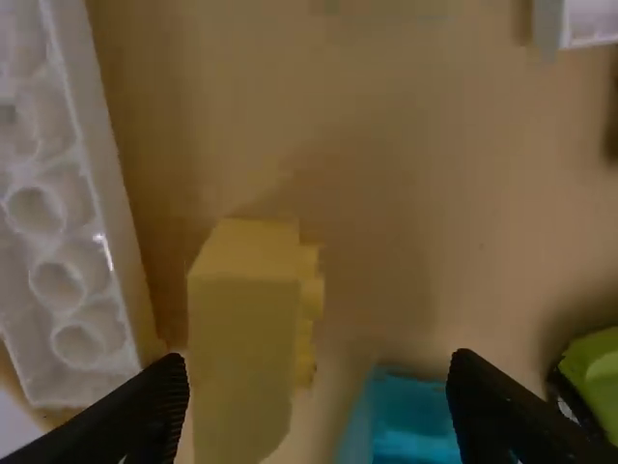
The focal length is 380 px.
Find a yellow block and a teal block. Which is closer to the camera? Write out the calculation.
Yellow block: at (243, 338), depth ≈ 7.2 cm
Teal block: at (411, 421), depth ≈ 9.9 cm
Depths: 7.2 < 9.9
Answer: yellow block
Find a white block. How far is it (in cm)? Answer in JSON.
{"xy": [81, 221], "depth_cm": 8.2}
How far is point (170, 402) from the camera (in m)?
0.084
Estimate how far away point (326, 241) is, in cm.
9.8
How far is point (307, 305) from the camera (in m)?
0.076
